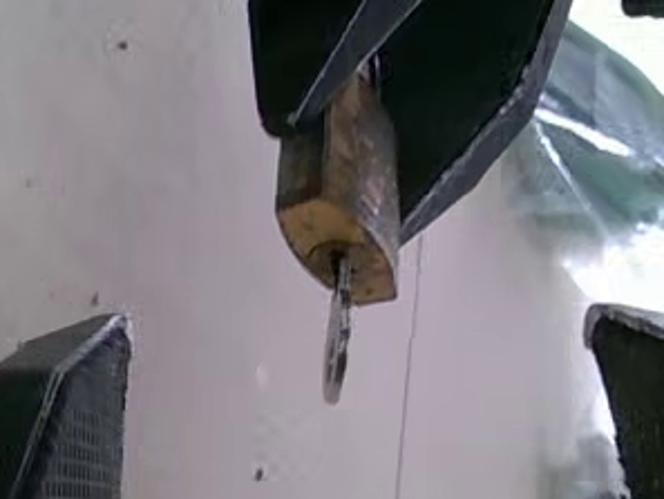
How far is the surface at 101,278 to the surface at 7,63? -> 52 millimetres.
How far is the surface at 390,126 to the surface at 282,441? -> 158 millimetres.
How far is the surface at 101,457 to the surface at 430,119? -> 71 millimetres.
Depth-wise, which is further back, the surface at 282,441 or the surface at 101,278? -> The surface at 282,441.
